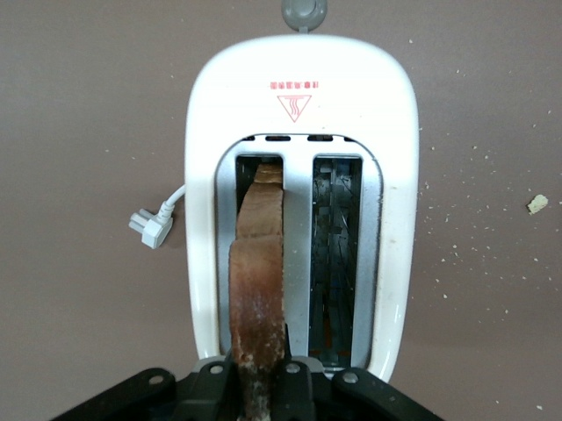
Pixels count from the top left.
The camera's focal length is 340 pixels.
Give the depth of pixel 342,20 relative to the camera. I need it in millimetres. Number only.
308
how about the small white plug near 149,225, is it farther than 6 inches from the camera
yes
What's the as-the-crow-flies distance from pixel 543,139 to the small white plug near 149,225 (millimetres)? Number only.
382
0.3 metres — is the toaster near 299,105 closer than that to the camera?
yes
